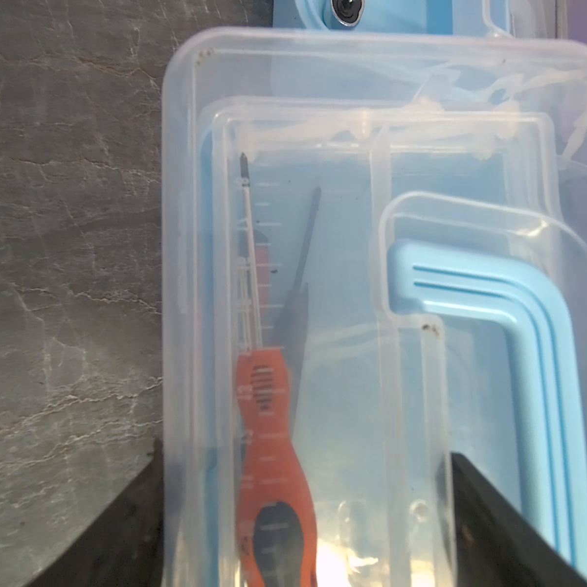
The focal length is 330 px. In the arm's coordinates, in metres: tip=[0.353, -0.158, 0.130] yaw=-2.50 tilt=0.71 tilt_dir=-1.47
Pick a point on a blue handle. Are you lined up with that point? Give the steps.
Blue handle: at (538, 355)
Going straight down, the gripper lands at: (220, 401)
Offset right in the image ≈ 0.060 m
Offset up in the image ≈ 0.032 m
Image right, in the arm's axes = (cos(yaw), sin(yaw)) = (cos(-2.50), sin(-2.50)) = (-0.801, -0.598)
Image up, in the arm's axes = (-sin(yaw), cos(yaw)) = (0.598, -0.801)
Move = offset right × image right + offset up × image up = 0.060 × (-0.801, -0.598) + 0.032 × (0.598, -0.801) = (-0.029, -0.062) m
Target = tip + move = (0.353, -0.158) + (-0.029, -0.062) = (0.324, -0.220) m
Distance to move = √((-0.029)² + (-0.062)²) = 0.068 m
Lined up (within 0.02 m)? 0.068 ≥ 0.02, so no
